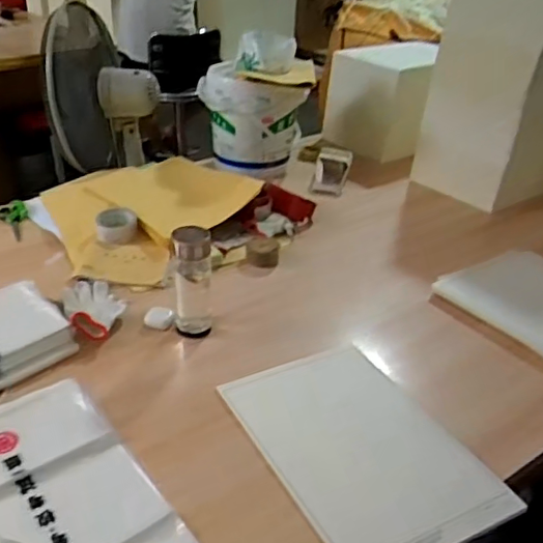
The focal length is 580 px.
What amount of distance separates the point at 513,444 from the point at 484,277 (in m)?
0.29

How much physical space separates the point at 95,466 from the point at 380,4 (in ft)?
6.95

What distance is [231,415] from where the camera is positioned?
823 millimetres

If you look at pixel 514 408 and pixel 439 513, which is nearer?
pixel 439 513

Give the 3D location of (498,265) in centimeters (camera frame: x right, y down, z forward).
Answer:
(38.6, -0.6, 102.2)

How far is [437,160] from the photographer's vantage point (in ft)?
4.92

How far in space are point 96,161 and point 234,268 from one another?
0.70 m

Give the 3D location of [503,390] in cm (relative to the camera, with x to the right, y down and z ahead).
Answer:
(39.3, 20.4, 99.5)

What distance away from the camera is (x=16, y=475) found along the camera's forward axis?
716 mm

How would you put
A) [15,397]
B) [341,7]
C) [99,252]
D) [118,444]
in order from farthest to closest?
[341,7] → [99,252] → [15,397] → [118,444]

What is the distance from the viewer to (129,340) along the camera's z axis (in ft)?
3.19

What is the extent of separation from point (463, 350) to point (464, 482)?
0.34 m

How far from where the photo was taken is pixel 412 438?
82.0 cm

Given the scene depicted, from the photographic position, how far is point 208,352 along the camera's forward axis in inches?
38.89

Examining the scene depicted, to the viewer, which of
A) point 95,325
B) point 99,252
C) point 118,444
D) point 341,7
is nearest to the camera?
point 118,444

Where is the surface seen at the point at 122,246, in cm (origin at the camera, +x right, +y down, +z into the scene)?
(-31.4, -5.2, 120.8)

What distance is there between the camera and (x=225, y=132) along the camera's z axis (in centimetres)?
149.2

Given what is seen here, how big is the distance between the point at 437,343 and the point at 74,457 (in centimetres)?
68.8

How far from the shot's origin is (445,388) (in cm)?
110.0

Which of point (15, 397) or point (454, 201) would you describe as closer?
point (15, 397)

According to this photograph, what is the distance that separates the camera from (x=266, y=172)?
1.59m

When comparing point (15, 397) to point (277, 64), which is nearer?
point (15, 397)

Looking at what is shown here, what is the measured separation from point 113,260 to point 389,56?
904mm
